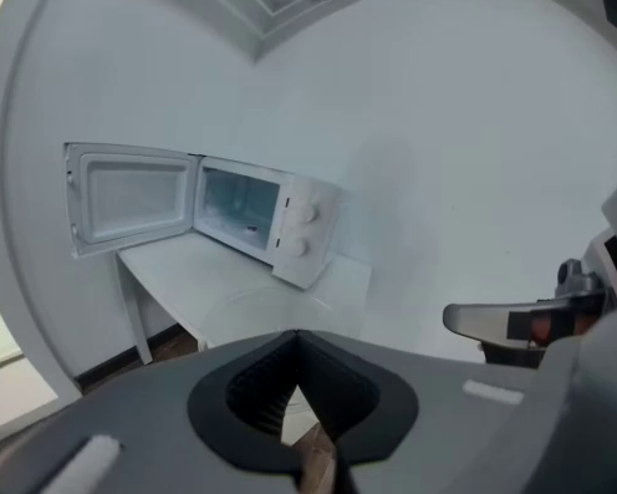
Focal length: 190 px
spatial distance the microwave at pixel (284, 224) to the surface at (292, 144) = 490 millimetres
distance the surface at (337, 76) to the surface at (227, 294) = 866 millimetres
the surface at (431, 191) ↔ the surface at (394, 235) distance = 205 millimetres
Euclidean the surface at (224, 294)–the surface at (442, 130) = 828 millimetres
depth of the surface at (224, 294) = 346 millimetres
